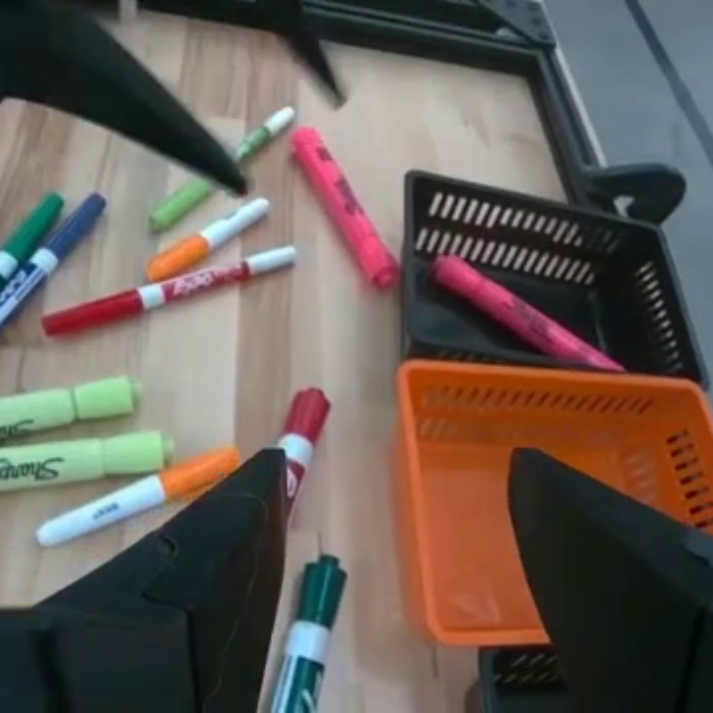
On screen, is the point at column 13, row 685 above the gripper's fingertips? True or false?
False.
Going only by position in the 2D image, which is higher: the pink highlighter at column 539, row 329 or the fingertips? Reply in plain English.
In the 2D image, the pink highlighter at column 539, row 329 appears higher than the fingertips.
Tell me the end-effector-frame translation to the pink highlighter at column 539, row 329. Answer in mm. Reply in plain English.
Using the gripper's own axes, the move from the fingertips to the pink highlighter at column 539, row 329 is 102 millimetres right, 55 millimetres down and 244 millimetres forward.
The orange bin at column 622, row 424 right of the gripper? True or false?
true
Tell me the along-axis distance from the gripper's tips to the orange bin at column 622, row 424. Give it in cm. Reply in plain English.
Moving straight along its axis, the tool tip reaches the level of the orange bin at column 622, row 424 after 19.2 centimetres.
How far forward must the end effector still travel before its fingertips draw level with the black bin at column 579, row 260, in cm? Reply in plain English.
The black bin at column 579, row 260 lies ahead of the gripper tips, along the gripper axis, by 28.5 centimetres.
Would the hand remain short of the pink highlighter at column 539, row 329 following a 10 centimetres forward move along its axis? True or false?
true
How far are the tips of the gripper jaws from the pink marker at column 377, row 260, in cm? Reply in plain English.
The gap between the jaw tips and the pink marker at column 377, row 260 is about 25.8 centimetres.
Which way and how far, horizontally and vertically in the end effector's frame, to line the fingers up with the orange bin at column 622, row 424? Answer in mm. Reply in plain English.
To line the gripper up with the orange bin at column 622, row 424 in its own frame, it should move 132 millimetres right and 87 millimetres down.
